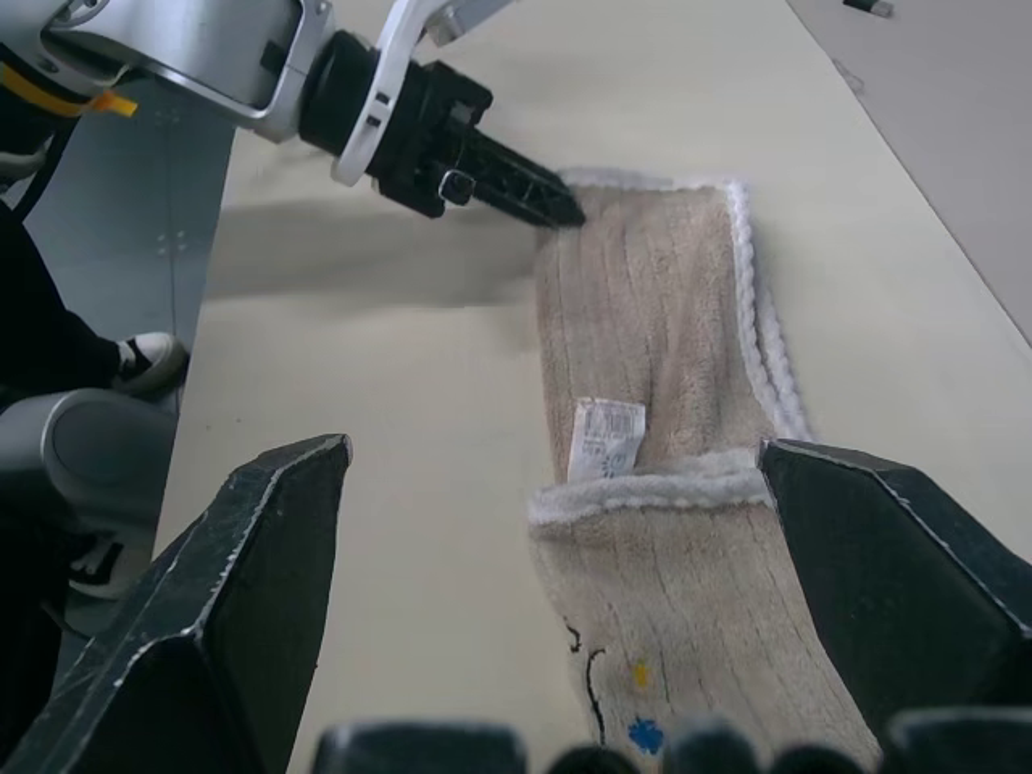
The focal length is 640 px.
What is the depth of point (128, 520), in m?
0.405
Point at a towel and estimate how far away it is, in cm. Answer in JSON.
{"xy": [647, 305], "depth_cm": 29.3}
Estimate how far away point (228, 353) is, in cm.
28.3
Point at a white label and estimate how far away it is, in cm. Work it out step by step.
Position in the image: (610, 437)
Edges: (571, 438), (638, 447)
Size in pixels = sqrt((638 - 571)**2 + (447 - 438)**2) = 68 px
Real size ~ 2.7 cm
Distance = focal length * real size / size in pixels = 640 * 2.7 / 68 = 25.4 cm
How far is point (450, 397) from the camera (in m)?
0.269
